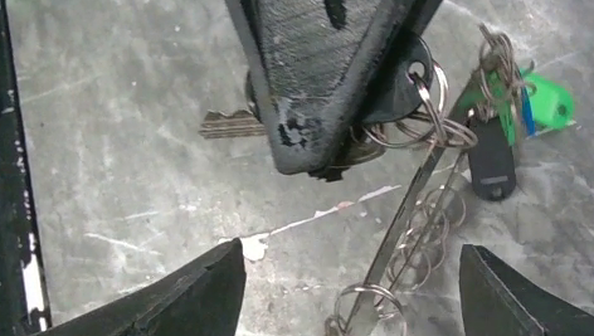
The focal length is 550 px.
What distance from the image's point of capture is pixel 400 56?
0.122 meters

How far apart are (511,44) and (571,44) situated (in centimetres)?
3.3

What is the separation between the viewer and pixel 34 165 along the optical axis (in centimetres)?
37.2

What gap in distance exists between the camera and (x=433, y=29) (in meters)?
0.313

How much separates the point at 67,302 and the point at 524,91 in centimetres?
28.6

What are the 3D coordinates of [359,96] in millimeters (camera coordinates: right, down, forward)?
(14, -16, 123)

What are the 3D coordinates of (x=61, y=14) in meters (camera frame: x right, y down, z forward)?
(-0.158, -0.104, 0.401)

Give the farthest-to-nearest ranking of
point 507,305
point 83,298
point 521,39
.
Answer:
point 83,298 → point 521,39 → point 507,305

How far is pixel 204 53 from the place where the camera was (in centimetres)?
35.6

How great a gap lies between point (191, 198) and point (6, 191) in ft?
0.418

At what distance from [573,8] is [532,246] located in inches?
5.39

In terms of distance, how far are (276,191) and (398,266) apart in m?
0.082

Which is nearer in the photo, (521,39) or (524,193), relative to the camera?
(524,193)

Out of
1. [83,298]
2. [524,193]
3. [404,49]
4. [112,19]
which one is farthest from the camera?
[112,19]

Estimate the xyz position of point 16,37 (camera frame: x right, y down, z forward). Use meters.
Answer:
(-0.190, -0.089, 0.407)

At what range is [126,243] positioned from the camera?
0.336 m

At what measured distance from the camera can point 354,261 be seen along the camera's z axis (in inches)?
11.42

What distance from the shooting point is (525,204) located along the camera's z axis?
270mm

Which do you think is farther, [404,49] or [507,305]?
[404,49]

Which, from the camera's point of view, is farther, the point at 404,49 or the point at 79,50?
the point at 79,50

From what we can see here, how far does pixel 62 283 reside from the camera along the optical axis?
34.2 cm

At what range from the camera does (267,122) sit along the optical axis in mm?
131
